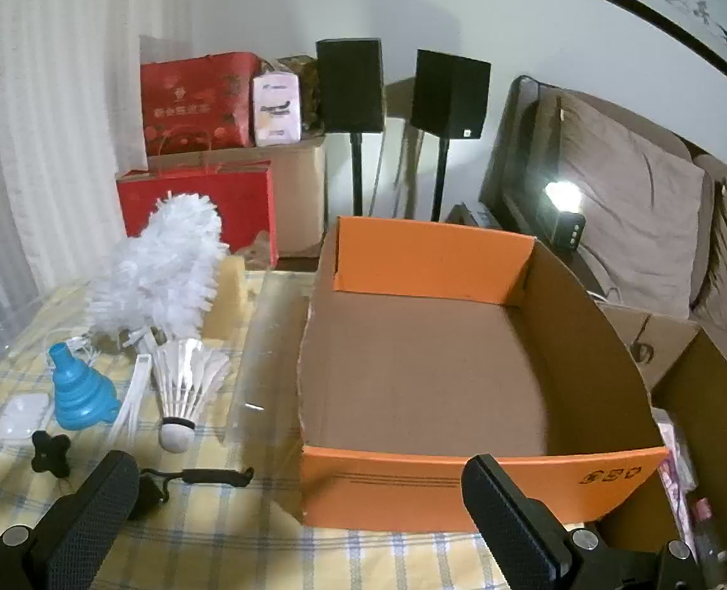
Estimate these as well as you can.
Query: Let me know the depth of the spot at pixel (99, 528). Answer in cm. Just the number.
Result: 6.1
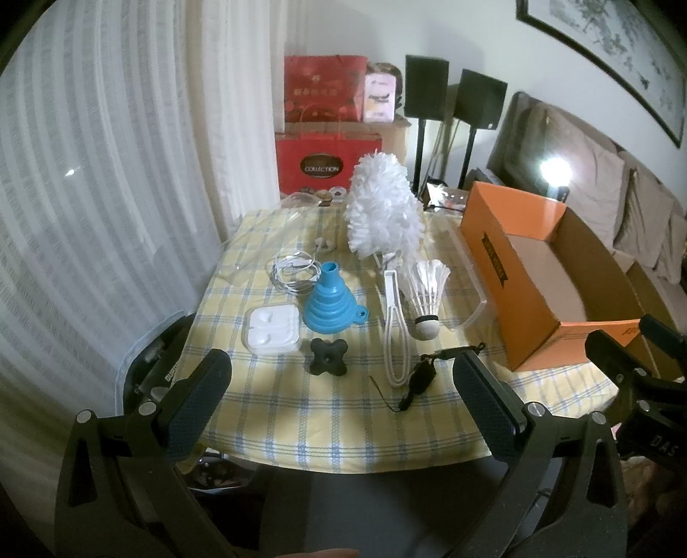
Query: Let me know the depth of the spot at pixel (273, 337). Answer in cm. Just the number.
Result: 26.6
